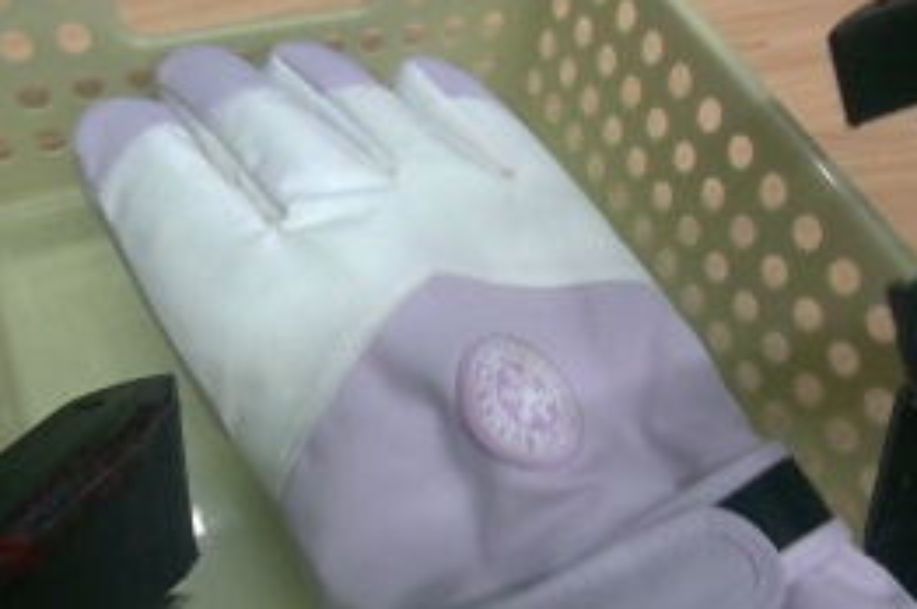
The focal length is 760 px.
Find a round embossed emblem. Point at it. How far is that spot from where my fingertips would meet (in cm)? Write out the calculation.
Where the fingertips would meet: pixel (523, 439), depth ≈ 11.4 cm
Round embossed emblem: pixel (516, 404), depth ≈ 15.2 cm
Forward = object depth − fingertip depth = 15.2 − 11.4 = 3.8 cm
Right of the fingertips ≈ 0.2 cm
Down from the fingertips ≈ -0.4 cm
Distance = √(forward² + right² + down²) = √(3.8² + 0.2² + (-0.4)²) = 3.8 cm
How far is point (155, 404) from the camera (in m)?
0.080
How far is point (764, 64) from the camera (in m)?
0.349
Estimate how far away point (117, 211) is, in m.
0.179
